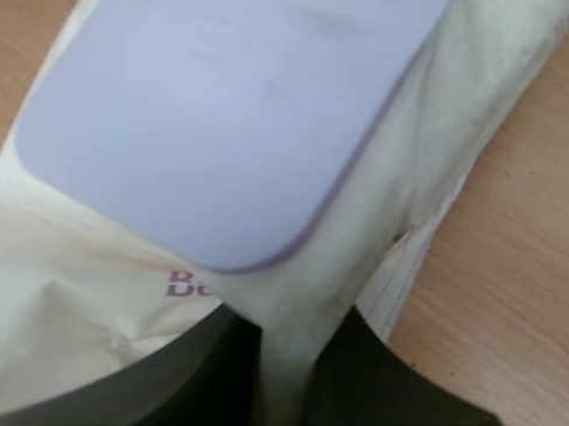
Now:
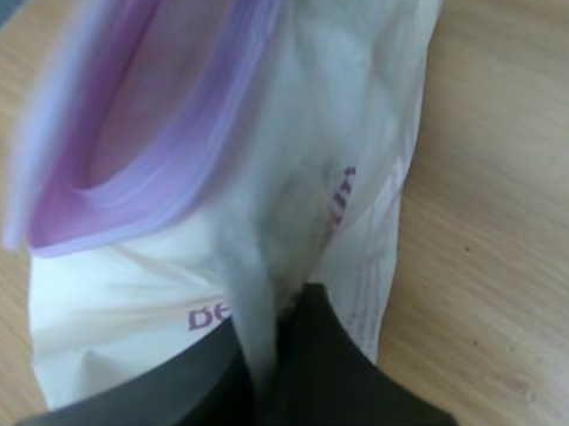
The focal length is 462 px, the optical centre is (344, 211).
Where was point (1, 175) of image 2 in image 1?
out of view
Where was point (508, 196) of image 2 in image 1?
[458, 208]
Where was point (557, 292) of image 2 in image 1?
[502, 314]
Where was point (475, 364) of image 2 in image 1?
hidden
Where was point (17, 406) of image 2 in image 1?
out of view
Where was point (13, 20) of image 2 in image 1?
out of view
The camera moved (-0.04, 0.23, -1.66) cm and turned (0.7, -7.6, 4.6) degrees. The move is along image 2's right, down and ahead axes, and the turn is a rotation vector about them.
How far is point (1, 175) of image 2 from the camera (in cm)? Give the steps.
In image 1: out of view, so can't triangulate
Depth ≈ 22.9 cm
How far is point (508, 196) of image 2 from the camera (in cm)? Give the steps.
In image 1: (458, 208)
Lens distortion: small
Without the rotation = (458, 208) rotated by (-0.7, 7.6, -4.6) degrees = (525, 202)
Shift in x = 525 − 508 = 17 px
Pixels from centre = 525 − 344 = 181 px
Depth = (focal length × move right − pixels from centre × move ahead) / shift = (462 × (-0.04) − 181 × (-1.66)) / 17 = (-18.48 − (-300.46)) / 17 = 281.98 / 17 = 16.6 cm
